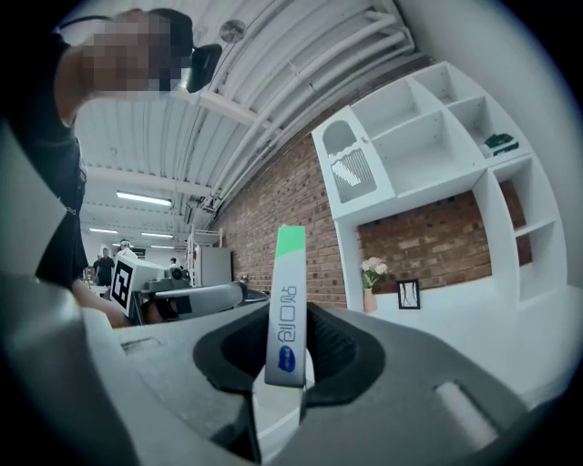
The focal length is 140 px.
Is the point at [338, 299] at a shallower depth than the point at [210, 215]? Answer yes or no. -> Yes.
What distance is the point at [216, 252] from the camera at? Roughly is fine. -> 2.2 meters.
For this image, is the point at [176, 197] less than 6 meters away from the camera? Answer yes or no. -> Yes.
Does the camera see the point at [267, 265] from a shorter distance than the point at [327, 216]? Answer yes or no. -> No.
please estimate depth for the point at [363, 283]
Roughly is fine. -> 0.7 meters.
